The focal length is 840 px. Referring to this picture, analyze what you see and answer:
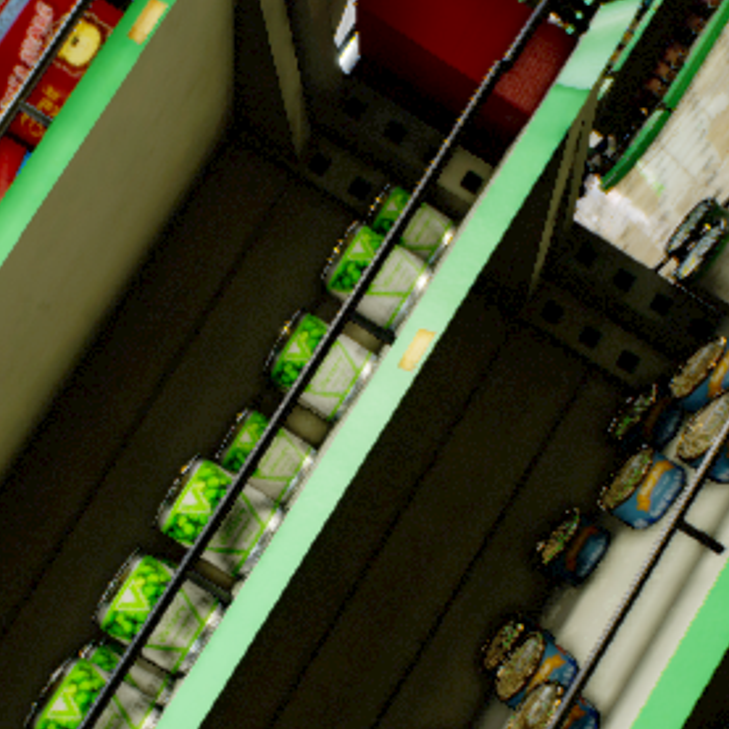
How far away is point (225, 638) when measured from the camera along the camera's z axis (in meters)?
1.14

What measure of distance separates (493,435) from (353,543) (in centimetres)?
39

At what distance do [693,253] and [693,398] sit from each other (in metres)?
0.38

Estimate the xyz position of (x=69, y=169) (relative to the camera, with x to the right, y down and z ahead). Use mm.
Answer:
(-434, -271, 1269)

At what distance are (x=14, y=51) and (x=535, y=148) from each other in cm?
103

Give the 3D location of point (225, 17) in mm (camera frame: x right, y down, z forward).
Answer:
(-250, -568, 1573)

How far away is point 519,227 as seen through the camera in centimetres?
170

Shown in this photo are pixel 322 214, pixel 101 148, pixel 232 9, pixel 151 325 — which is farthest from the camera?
pixel 322 214

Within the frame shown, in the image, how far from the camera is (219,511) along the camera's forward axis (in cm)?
121

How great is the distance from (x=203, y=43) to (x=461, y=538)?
1076 mm

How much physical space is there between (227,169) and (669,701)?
54.9 inches

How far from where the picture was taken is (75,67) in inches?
68.8

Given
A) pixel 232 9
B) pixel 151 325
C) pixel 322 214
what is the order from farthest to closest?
pixel 322 214
pixel 151 325
pixel 232 9

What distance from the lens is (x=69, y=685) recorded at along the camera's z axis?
1.15 m

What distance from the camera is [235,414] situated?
5.99 feet

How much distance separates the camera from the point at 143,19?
132cm

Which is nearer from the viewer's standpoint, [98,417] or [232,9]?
[232,9]

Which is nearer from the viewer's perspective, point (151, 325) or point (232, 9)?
point (232, 9)

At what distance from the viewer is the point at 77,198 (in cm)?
135

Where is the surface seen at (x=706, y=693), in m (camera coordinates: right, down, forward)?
(0.75, 0.74, 1.85)

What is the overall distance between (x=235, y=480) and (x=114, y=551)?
24.7 inches

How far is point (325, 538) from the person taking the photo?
179cm
